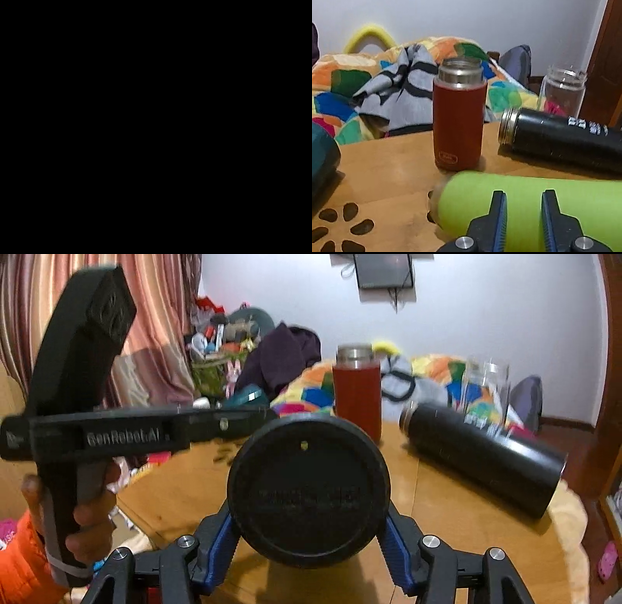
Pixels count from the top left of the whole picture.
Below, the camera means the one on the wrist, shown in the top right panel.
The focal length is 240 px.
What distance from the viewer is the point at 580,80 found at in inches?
12.36

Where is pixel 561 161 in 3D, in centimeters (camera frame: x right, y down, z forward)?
(13.1, 5.0, 30.8)

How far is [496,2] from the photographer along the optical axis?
1727 millimetres

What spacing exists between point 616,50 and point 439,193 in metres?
2.461

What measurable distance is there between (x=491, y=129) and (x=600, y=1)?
2503 millimetres

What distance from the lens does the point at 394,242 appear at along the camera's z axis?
197 mm

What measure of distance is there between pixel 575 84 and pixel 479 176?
22.2 centimetres

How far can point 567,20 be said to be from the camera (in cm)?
203.1

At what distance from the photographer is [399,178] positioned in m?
0.276

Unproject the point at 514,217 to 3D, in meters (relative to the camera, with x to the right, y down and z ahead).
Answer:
(0.027, 0.055, 0.134)

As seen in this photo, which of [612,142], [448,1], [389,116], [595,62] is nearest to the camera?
[612,142]

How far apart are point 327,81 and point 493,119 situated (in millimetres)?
562

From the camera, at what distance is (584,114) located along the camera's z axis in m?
1.903

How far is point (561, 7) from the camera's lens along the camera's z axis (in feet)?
6.325

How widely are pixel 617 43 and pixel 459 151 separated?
2392 millimetres

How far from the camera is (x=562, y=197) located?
0.397 feet

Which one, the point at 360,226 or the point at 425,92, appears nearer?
the point at 360,226

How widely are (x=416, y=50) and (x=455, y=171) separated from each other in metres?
0.490

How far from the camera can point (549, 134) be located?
0.287 metres

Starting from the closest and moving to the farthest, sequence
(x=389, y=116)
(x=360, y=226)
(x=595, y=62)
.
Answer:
(x=360, y=226) < (x=389, y=116) < (x=595, y=62)

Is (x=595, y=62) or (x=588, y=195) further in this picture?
(x=595, y=62)

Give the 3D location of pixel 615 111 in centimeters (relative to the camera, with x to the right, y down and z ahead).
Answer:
(101.5, -11.4, 139.3)

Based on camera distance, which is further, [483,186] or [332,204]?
[332,204]
